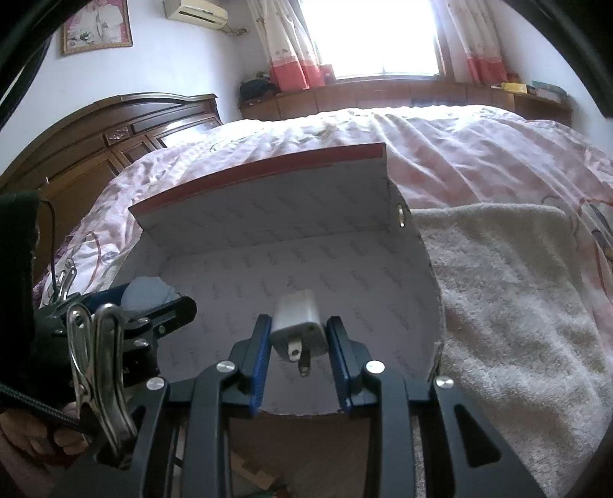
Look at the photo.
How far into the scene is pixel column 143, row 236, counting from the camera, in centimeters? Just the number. 24.3
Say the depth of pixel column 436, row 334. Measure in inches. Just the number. 3.5
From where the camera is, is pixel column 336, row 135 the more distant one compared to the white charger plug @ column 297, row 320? yes
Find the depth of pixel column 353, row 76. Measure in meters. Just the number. 1.928
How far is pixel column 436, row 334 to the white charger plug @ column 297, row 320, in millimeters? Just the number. 66
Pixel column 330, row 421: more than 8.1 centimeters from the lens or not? yes
